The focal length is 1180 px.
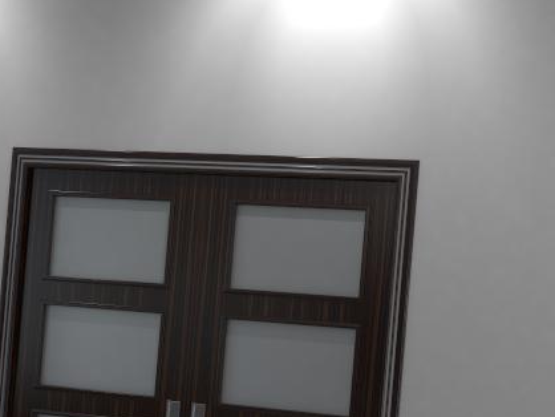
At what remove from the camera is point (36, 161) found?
5.01m

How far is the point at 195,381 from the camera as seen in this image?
15.2 feet

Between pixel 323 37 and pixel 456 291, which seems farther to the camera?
pixel 323 37

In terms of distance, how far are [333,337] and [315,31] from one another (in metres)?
1.17

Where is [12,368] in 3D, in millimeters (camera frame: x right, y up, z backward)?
(-1092, -665, -4951)

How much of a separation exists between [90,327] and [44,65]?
43.4 inches

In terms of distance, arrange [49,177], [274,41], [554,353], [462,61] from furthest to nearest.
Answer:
[49,177], [274,41], [462,61], [554,353]

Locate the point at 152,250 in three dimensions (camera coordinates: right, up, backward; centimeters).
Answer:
(-50, -17, -479)

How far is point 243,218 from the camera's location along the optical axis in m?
4.65

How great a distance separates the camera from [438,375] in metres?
4.23

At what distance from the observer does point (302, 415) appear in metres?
4.43

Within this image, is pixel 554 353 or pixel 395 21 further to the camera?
pixel 395 21

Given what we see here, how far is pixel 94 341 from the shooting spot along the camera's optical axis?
4848mm

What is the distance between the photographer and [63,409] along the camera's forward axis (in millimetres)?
4846

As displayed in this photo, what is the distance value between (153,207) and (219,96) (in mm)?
524

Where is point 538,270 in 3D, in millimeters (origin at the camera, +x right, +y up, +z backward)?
(928, -217, -4134)

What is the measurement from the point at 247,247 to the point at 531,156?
3.83 ft

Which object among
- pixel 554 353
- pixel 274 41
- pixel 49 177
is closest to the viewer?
pixel 554 353

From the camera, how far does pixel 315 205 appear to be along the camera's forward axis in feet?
14.8

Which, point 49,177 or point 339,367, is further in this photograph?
point 49,177

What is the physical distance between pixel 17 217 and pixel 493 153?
2.01 meters

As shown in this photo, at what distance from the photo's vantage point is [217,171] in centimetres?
467

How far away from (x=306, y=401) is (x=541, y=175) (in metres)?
1.23
